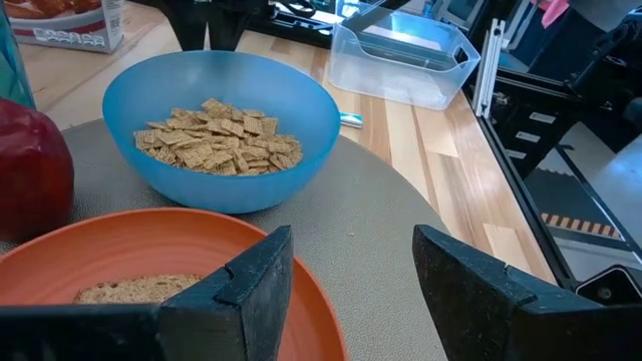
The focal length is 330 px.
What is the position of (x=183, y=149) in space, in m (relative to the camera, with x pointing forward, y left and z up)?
(0.247, 0.108, 0.026)

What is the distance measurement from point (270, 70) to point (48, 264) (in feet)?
0.756

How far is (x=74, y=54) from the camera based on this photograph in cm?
37.1

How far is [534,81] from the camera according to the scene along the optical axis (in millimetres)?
587

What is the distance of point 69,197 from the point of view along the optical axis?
0.666 feet

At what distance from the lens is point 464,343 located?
0.246 ft

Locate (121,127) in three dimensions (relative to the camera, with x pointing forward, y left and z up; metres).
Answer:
(0.231, 0.145, 0.040)

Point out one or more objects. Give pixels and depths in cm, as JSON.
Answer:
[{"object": "toast slice", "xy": [135, 289], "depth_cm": 18.6}]

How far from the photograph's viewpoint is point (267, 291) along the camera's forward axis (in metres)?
0.073

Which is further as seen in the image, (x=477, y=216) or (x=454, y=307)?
(x=477, y=216)

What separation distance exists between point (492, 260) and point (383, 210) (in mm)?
219

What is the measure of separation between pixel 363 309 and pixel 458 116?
34.8 cm

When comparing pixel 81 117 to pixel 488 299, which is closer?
pixel 488 299

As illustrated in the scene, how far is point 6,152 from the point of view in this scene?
0.537ft

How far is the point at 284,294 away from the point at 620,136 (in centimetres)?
333.5

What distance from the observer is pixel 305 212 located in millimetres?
274

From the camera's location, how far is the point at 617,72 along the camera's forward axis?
525 millimetres
